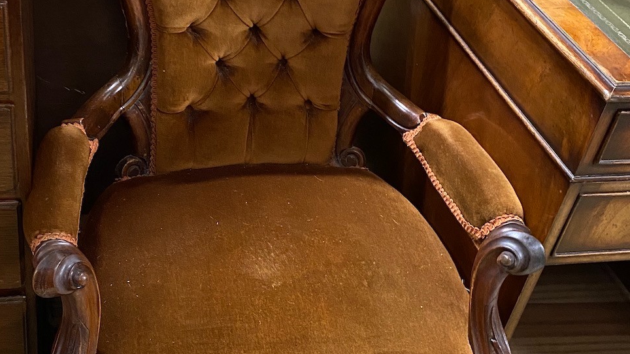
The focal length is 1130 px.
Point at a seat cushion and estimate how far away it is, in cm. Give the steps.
Position in the image: (272, 313)
Endpoints: (102, 295), (466, 333)
Apparent size = √((466 − 102)² + (333 − 295)²) = 366 px
Physical size ≈ 48.9 cm
Depth = focal length × physical size / apparent size = 1130 × 48.9 / 366 = 151.0 cm
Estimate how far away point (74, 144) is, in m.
1.55
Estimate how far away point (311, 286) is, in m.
1.54
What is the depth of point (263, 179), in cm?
172.7
